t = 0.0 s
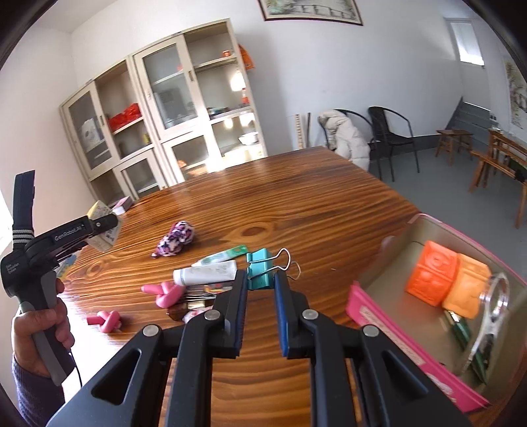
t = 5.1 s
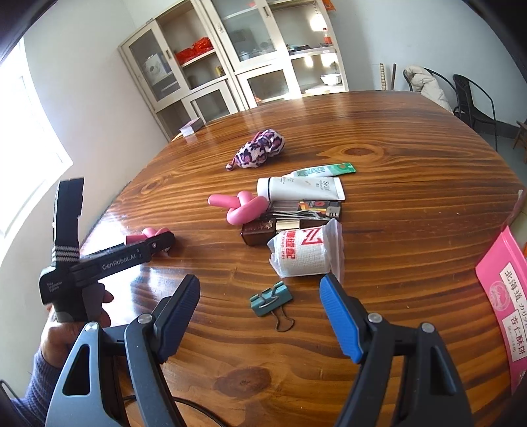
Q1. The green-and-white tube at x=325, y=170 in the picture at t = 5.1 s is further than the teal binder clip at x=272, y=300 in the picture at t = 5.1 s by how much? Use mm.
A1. 95

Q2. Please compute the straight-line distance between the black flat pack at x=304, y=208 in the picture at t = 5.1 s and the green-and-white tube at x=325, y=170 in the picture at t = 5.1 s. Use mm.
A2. 75

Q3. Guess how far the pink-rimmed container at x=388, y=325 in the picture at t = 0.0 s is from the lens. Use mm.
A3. 138

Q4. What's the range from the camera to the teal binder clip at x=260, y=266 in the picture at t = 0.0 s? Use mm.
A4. 127

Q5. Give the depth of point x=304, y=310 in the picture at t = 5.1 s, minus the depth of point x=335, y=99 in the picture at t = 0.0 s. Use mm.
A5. -1617

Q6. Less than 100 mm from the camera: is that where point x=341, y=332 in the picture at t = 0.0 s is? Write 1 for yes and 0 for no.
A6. 1

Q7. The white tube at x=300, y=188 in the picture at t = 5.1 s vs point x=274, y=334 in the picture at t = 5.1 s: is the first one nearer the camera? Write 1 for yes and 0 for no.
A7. 0

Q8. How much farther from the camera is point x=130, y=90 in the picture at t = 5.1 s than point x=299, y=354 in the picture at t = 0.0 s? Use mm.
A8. 1172

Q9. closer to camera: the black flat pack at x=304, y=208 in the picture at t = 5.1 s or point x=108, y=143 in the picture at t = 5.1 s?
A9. black flat pack at x=304, y=208 in the picture at t = 5.1 s

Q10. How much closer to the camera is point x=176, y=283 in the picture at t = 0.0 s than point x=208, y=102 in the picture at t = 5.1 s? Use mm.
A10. 1189

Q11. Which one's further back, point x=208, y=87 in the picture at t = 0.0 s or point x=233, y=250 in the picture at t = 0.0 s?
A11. point x=208, y=87 in the picture at t = 0.0 s

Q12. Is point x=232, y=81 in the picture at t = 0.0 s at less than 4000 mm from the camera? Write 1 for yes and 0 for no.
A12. 1

